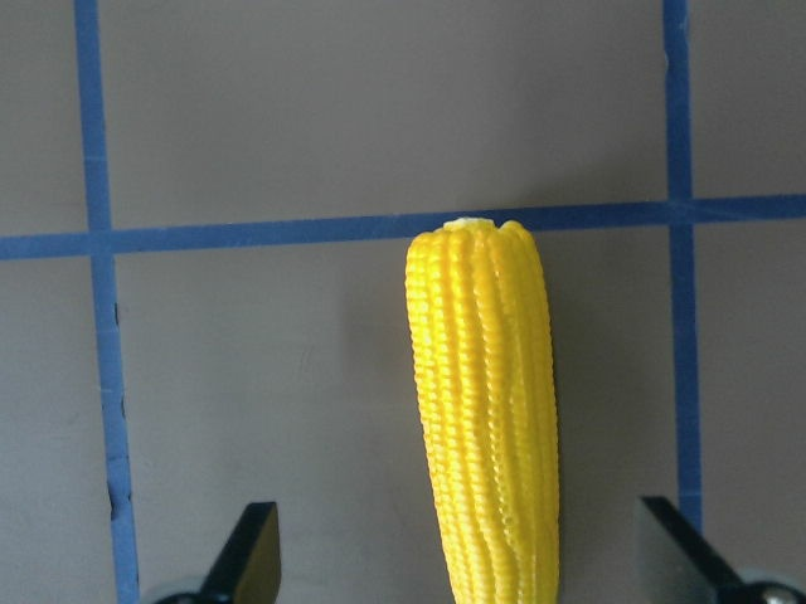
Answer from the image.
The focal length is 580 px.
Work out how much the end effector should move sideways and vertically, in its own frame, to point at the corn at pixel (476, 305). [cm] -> You'd move 1.1 centimetres to the right and 5.3 centimetres up.
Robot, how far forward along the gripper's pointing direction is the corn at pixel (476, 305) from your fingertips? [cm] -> About 4.1 centimetres.
